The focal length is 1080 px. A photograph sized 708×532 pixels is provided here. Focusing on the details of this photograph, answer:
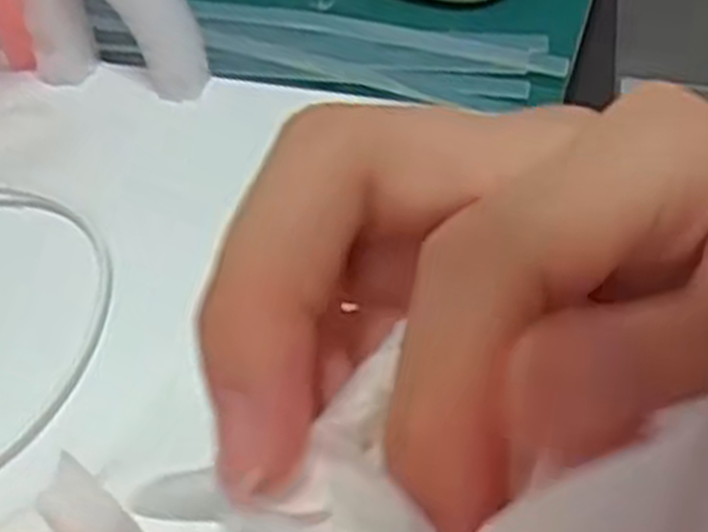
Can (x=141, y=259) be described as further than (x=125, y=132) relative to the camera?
No

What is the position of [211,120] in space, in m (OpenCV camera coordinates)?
(-0.058, -0.060, 0.451)

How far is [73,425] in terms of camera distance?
1.162 feet

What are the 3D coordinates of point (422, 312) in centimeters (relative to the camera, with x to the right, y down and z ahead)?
(0.7, 0.5, 11.7)

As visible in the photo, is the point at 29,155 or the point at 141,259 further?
the point at 29,155

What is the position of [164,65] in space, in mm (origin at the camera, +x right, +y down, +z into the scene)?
(-78, -83, 457)

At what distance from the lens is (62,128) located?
0.460 meters

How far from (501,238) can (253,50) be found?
0.373 metres

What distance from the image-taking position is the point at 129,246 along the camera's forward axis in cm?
41.1

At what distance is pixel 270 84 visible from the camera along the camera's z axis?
461 millimetres

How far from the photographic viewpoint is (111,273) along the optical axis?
0.403 metres

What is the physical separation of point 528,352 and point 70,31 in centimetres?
40.8

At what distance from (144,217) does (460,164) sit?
29.9 cm

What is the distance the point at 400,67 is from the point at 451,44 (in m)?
0.024

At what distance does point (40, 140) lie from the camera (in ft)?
1.492

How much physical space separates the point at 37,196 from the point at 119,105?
6.1cm

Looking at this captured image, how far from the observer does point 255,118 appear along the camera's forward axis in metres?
0.445

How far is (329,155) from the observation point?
12.9cm

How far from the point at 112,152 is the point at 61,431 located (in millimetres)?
135

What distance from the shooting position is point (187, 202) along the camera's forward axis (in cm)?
42.1
